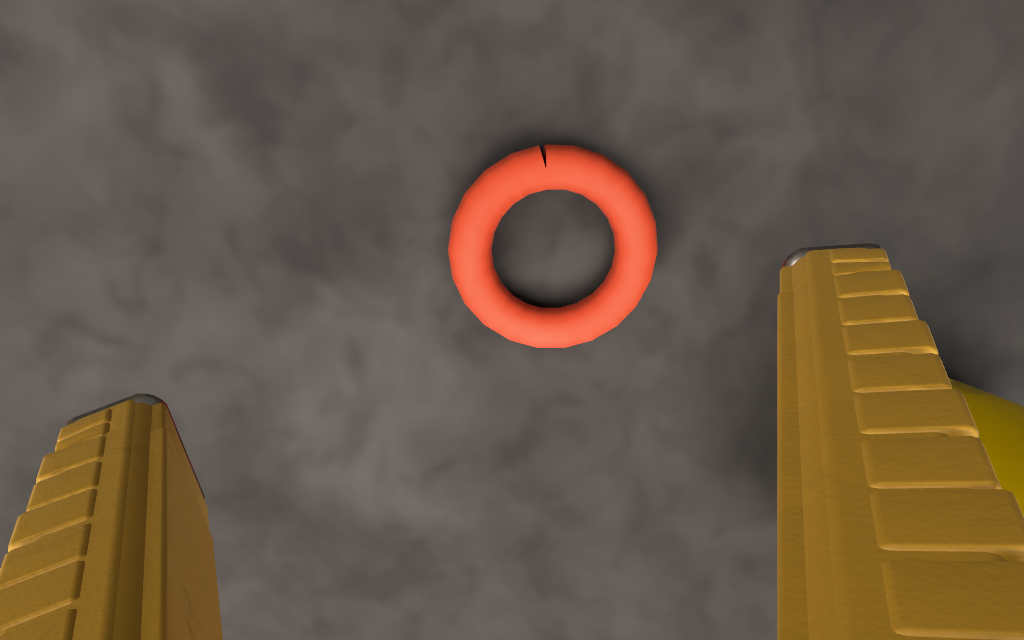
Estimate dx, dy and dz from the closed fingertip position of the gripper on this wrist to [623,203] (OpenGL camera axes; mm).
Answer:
(46, 54, -125)

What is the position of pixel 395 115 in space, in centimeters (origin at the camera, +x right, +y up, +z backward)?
(-4.1, 7.3, -29.3)

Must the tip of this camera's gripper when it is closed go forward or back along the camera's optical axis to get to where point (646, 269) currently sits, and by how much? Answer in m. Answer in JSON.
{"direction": "forward", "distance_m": 0.135}

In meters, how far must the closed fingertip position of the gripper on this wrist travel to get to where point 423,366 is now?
0.163

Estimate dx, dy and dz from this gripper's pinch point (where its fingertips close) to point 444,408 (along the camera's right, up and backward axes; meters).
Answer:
(-0.021, -0.023, -0.167)

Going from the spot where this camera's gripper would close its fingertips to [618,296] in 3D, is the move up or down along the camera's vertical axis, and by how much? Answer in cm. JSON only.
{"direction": "up", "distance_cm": 2.2}

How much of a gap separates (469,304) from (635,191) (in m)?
0.073

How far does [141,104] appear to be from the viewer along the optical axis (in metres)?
0.288

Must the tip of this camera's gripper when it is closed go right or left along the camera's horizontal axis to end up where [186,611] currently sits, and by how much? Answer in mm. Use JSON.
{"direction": "left", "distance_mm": 37}

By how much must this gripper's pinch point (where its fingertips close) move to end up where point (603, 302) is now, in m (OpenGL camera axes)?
(0.040, 0.019, -0.140)

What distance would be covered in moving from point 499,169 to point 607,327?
7.2 cm

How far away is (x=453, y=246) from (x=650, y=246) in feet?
0.235

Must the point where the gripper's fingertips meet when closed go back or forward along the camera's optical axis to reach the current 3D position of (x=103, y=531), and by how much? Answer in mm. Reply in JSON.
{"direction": "back", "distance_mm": 54}

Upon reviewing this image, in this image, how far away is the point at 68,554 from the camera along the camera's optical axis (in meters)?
0.109

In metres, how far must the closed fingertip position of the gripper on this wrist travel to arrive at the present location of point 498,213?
0.136

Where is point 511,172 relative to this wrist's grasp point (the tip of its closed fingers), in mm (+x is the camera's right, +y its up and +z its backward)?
(6, 64, -120)

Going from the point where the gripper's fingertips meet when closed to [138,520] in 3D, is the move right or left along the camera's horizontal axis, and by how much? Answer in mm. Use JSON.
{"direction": "left", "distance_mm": 47}

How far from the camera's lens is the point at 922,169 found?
310 mm

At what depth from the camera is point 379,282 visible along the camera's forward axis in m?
0.315

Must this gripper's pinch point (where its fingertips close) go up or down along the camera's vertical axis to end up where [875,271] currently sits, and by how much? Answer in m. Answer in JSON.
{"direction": "up", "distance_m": 0.021}
